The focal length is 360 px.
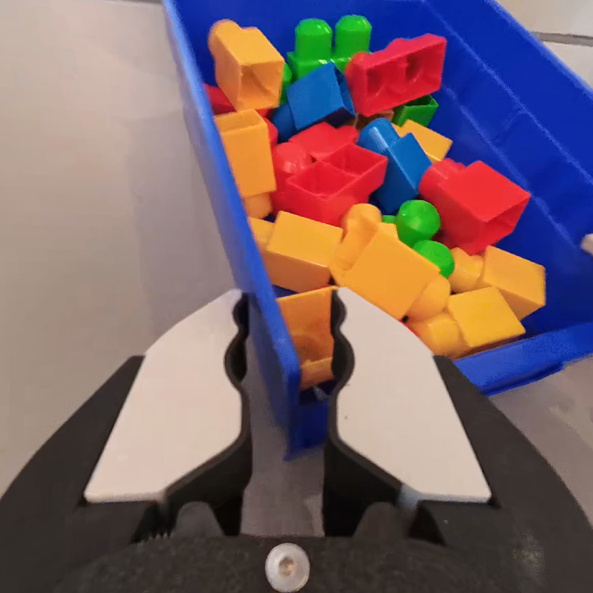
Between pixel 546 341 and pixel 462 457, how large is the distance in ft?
0.444

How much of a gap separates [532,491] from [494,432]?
0.013 m

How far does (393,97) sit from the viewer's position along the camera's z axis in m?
0.272

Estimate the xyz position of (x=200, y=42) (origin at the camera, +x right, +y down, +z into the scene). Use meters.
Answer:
(-0.068, -0.176, 0.262)

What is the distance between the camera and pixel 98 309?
0.195 meters

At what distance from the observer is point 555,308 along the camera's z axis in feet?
0.743

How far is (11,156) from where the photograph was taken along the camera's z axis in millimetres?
241

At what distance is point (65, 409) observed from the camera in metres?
0.166

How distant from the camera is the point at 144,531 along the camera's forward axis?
0.184 feet

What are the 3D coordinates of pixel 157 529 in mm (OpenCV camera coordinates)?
(-25, 41, 60)

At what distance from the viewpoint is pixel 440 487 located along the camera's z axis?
61 mm

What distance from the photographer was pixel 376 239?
0.169 metres

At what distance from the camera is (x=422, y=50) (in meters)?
0.255

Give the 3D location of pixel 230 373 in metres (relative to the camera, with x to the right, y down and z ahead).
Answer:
(-0.017, 0.020, 0.090)

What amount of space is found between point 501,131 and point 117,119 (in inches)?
10.87
